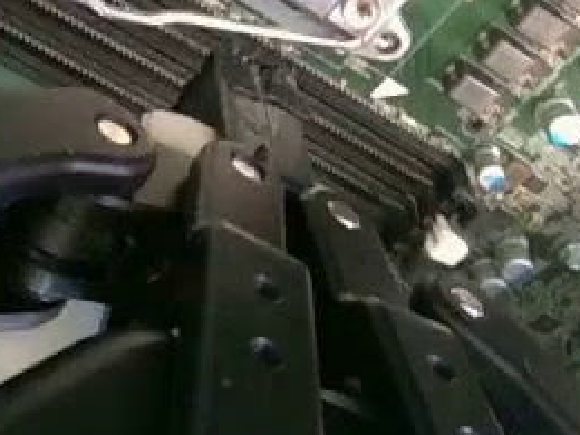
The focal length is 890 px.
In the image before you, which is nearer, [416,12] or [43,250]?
[43,250]

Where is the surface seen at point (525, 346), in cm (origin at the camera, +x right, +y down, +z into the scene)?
(3.0, 1.6, 11.9)

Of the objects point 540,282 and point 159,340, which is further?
point 540,282

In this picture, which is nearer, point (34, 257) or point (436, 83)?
point (34, 257)

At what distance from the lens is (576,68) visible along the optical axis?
0.680ft

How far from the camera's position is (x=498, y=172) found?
0.707 ft

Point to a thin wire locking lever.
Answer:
(186, 21)

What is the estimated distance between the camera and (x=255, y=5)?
0.192 metres

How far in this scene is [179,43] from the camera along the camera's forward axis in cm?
19.7

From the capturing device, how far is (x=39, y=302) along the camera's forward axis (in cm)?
10.5

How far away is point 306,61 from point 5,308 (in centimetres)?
11.8

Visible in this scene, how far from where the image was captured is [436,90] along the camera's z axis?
21.0cm

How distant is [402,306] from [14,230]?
48 mm

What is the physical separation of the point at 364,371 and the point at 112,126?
0.141 feet

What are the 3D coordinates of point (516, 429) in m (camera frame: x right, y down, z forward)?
(0.026, 0.024, 0.108)

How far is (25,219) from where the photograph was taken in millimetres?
102

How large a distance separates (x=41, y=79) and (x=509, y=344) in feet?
0.423

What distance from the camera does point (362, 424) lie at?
9.3 centimetres
